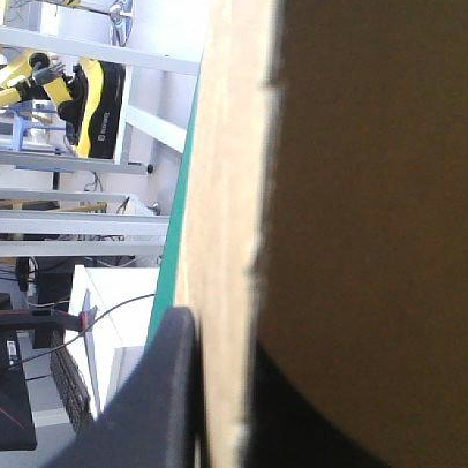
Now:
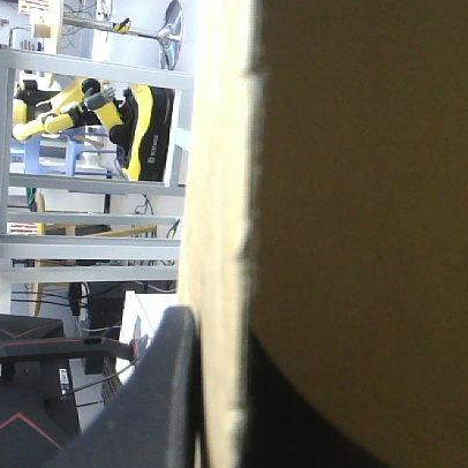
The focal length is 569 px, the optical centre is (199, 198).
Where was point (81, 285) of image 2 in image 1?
[28, 260]
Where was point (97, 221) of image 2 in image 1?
[45, 198]
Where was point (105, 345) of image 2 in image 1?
[54, 317]
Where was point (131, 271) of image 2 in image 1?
[80, 246]
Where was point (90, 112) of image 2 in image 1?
[38, 87]
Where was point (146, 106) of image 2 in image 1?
[97, 83]
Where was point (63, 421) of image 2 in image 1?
[12, 391]
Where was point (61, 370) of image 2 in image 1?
[9, 342]
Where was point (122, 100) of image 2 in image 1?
[72, 76]
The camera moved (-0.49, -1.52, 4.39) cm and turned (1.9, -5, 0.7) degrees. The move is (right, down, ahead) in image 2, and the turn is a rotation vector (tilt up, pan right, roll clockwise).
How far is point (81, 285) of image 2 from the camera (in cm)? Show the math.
Same point in image 1: (28, 260)
Lens distortion: small
Without the rotation = (28, 260) rotated by (-1.9, 5, -0.7) degrees = (81, 279)
Disparity in y = 279 - 285 = -6 px, too small to triangulate
Estimated depth ≈ 249.2 cm
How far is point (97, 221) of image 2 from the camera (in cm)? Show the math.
Same point in image 1: (45, 198)
Lens distortion: small
Without the rotation = (45, 198) rotated by (-1.9, 5, -0.7) degrees = (97, 218)
Disparity in y = 218 - 221 = -3 px, too small to triangulate
Estimated depth ≈ 342.7 cm
